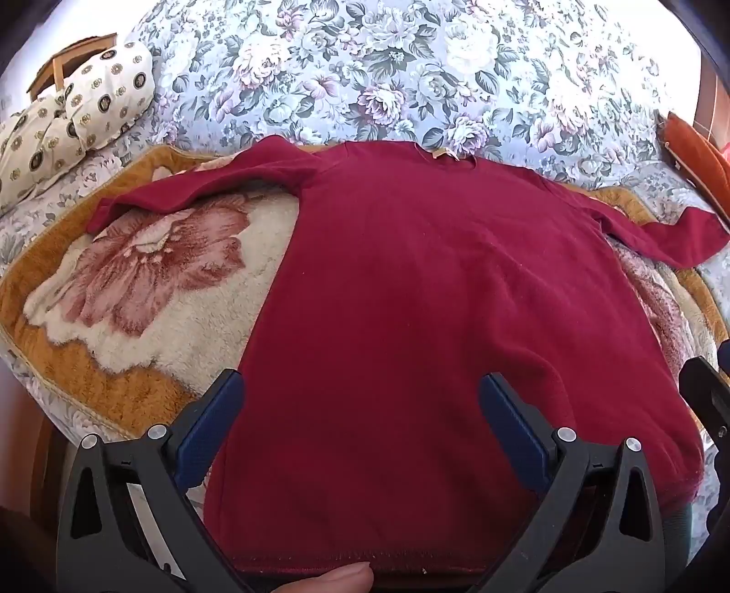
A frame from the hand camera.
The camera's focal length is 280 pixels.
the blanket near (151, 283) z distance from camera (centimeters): 20.0
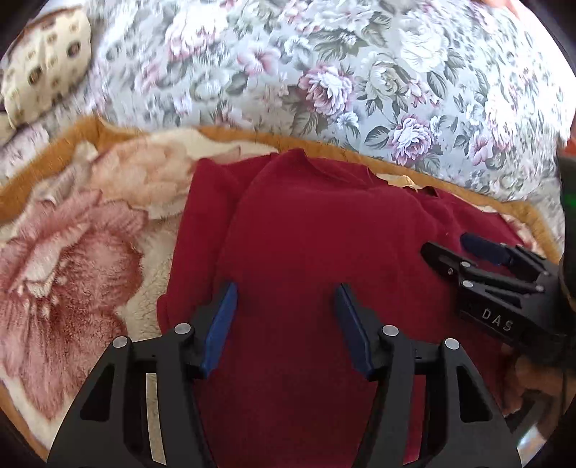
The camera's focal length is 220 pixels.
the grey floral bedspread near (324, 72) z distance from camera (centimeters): 25.4
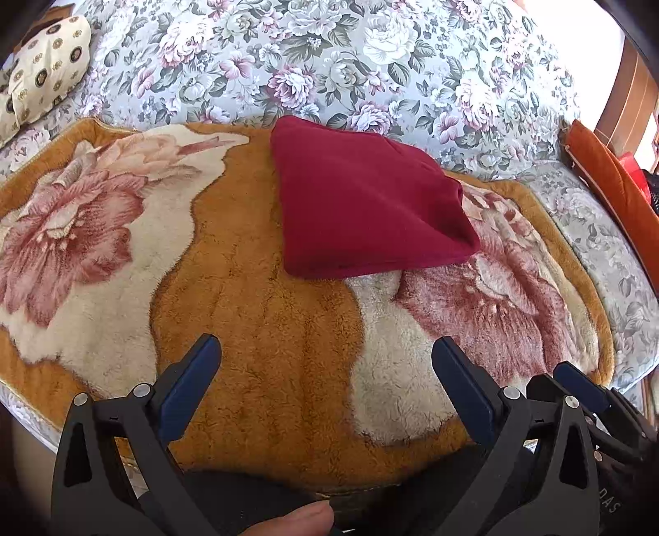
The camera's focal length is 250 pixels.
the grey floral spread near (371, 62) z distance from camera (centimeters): 34.0
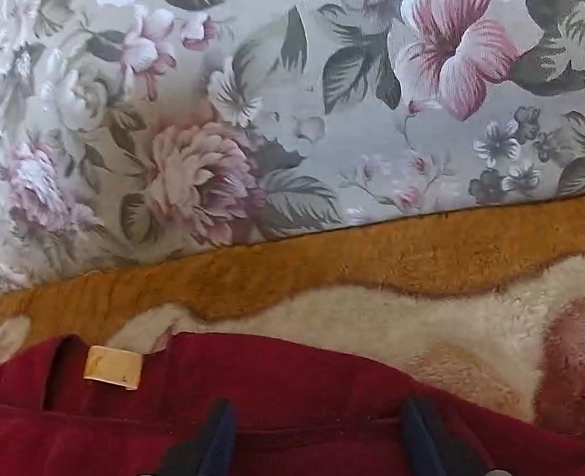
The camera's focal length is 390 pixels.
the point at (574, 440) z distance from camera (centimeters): 8.0
